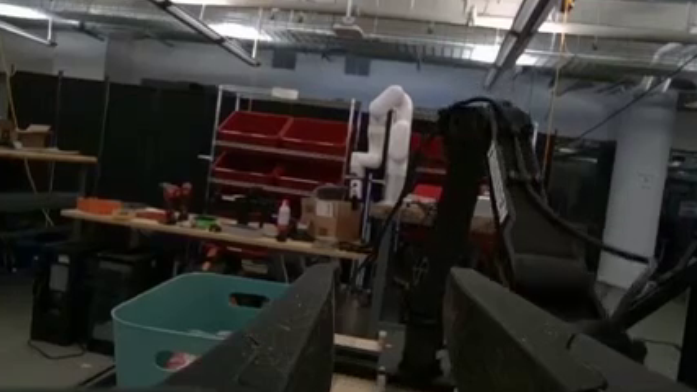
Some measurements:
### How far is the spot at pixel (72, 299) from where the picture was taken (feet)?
8.9 ft.

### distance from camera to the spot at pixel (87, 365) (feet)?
8.2 ft.

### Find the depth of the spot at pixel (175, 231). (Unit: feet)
9.4 ft.

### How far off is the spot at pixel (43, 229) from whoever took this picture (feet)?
12.2 ft.

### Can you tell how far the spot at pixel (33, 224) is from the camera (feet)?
12.1 ft.

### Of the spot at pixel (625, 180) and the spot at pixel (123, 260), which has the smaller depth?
The spot at pixel (123, 260).

